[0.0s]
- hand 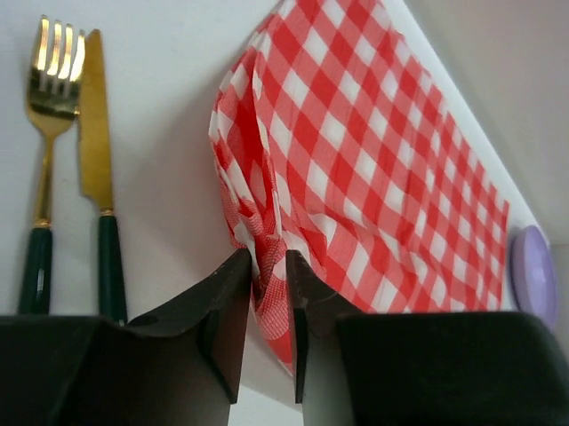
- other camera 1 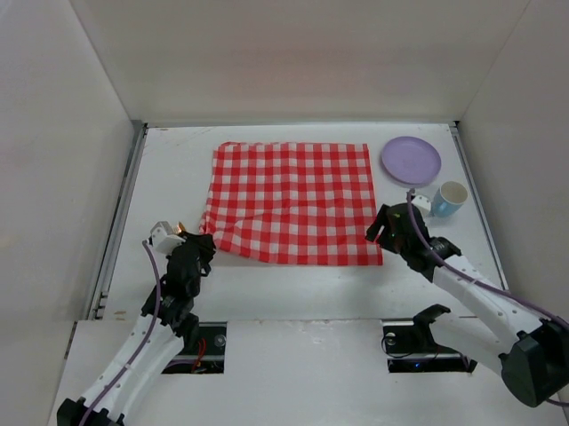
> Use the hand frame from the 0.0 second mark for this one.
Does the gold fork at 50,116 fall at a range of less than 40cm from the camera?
Yes.
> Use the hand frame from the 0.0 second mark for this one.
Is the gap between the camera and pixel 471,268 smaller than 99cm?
Yes.
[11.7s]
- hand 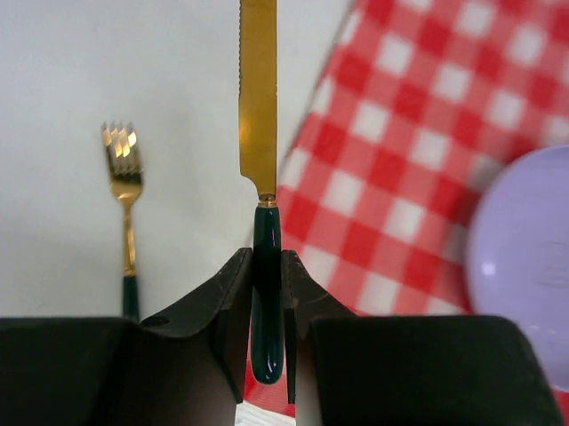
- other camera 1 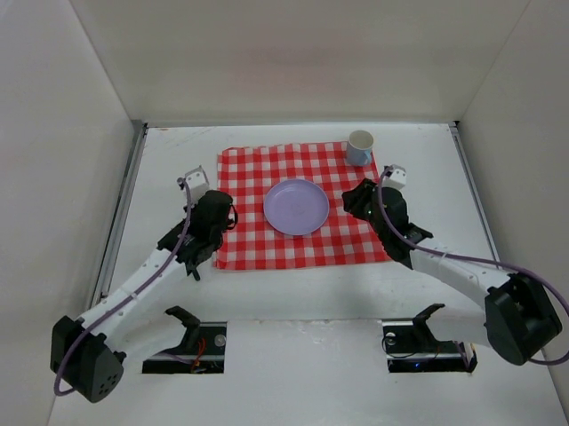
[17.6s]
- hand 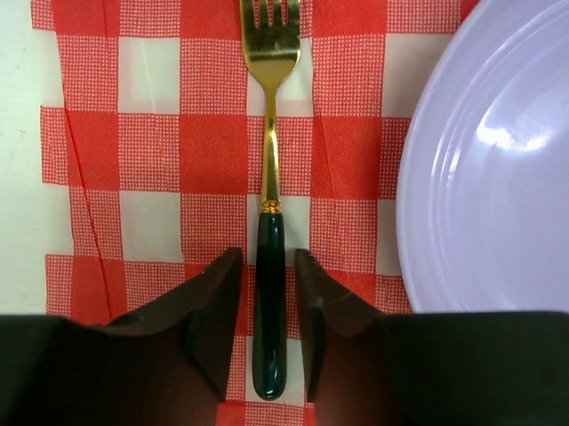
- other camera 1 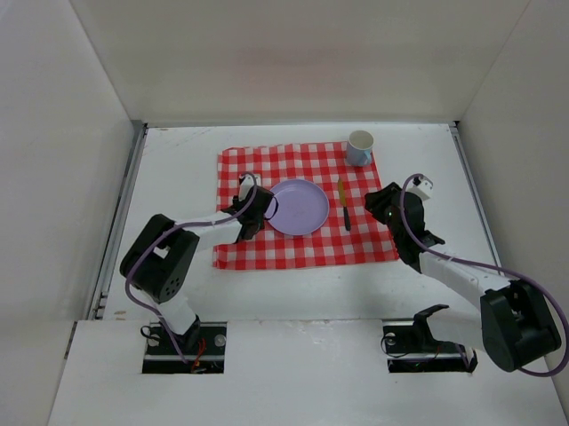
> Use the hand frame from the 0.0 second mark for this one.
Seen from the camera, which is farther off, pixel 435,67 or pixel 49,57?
Pixel 435,67.
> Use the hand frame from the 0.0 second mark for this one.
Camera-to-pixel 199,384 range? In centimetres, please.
7.1cm.
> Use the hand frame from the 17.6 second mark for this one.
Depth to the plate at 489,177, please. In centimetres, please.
13.4cm.
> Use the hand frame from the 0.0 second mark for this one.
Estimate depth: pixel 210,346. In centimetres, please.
7.8cm.
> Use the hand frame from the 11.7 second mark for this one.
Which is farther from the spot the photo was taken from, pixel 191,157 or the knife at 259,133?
Pixel 191,157.
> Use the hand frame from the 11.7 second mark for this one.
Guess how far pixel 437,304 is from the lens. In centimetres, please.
29.1cm.
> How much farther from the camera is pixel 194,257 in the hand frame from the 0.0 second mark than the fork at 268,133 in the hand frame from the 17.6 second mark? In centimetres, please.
8.4cm.
